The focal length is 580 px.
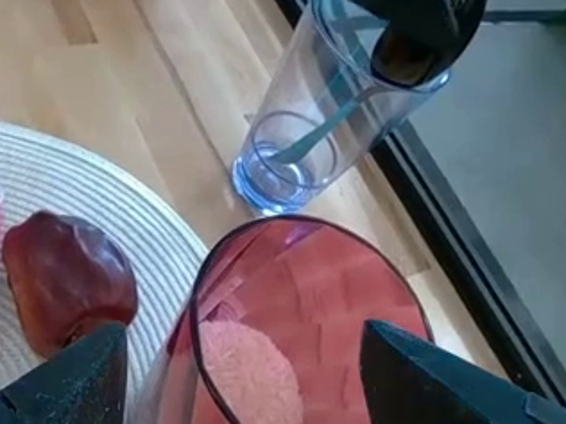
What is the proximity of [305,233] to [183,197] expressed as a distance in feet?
0.643

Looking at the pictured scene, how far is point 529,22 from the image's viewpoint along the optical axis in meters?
2.751

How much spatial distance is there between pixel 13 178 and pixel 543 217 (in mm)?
1987

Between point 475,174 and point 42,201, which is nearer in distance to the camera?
point 42,201

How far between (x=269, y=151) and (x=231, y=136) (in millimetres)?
81

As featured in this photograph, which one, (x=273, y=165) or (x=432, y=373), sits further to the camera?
(x=273, y=165)

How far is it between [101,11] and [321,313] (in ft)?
1.087

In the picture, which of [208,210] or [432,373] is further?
[208,210]

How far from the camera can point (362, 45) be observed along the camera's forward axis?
31.7cm

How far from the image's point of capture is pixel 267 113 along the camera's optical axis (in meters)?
0.363

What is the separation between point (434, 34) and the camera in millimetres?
281

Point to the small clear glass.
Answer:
[337, 99]

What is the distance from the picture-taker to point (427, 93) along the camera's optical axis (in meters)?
0.313

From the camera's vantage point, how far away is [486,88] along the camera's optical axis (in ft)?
7.611

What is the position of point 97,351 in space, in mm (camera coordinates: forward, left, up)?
(85, 28, -21)

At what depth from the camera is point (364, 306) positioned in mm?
229

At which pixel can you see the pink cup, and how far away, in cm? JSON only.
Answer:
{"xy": [280, 364], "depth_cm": 26.6}

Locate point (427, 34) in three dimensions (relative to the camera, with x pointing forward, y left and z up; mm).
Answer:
(279, -63, 79)

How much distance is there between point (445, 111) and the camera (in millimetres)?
2135
